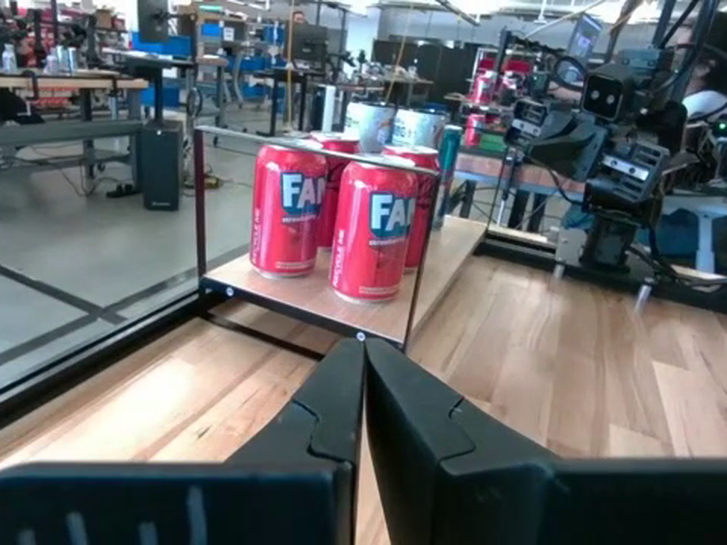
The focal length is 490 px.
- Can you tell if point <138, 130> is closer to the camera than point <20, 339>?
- No
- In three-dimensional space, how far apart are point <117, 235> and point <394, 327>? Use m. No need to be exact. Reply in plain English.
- The 3D distance between point <117, 235> and point <394, 327> comes to 3.0 meters.
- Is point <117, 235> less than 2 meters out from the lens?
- No
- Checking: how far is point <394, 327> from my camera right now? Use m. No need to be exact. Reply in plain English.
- Measured from the camera, point <394, 327> is 0.4 meters away.
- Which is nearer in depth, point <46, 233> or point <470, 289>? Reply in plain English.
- Of the two, point <46, 233> and point <470, 289>, the one nearest the camera is point <470, 289>.
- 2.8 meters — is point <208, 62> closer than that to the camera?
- No
